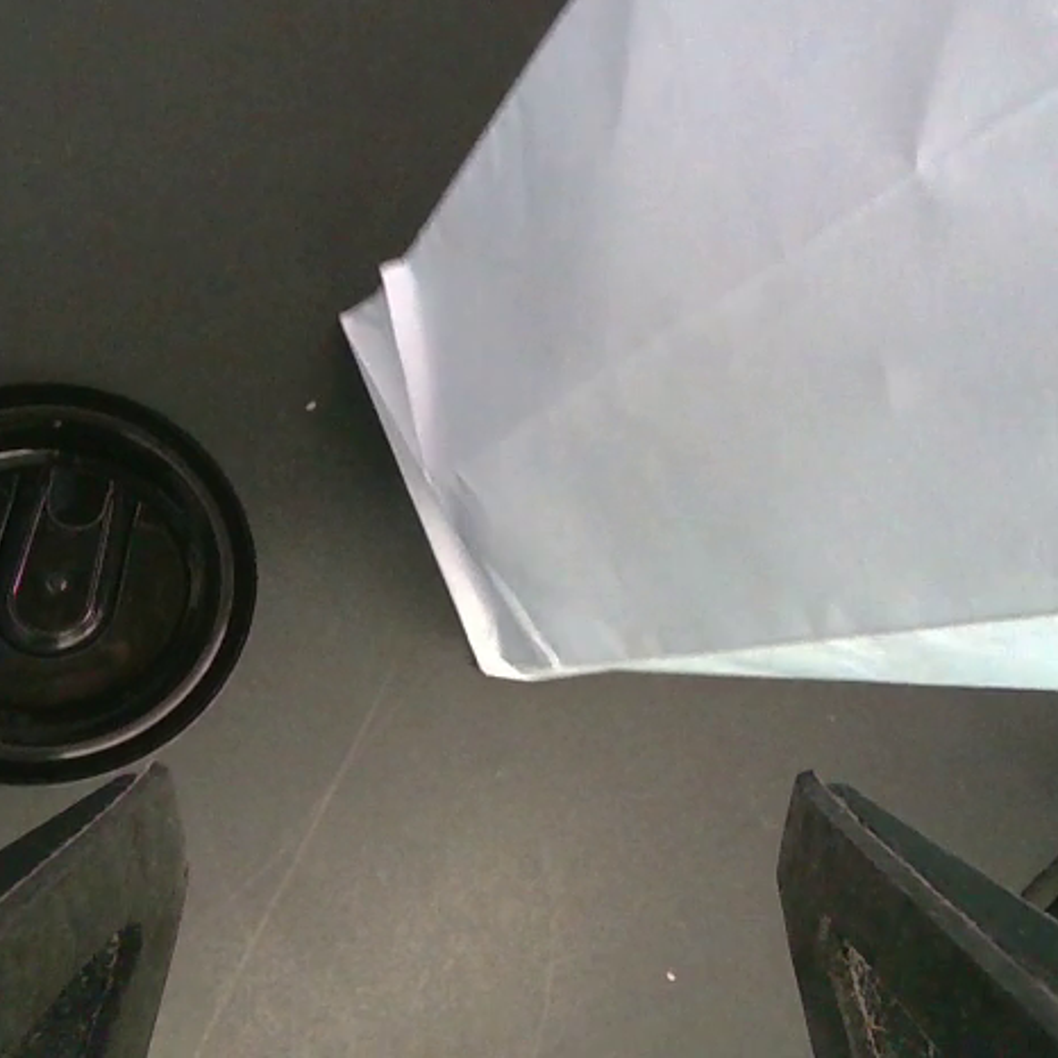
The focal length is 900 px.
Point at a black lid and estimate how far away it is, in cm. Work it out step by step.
Location: (35, 568)
Edges: (36, 387), (36, 779)
Size in the image = 779 - 387 = 392 px
Real size ≈ 8.7 cm
Depth = focal length * real size / size in the image = 900 * 8.7 / 392 = 20.0 cm
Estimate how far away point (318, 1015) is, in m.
0.226
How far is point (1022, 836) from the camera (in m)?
0.349
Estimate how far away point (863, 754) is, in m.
0.321
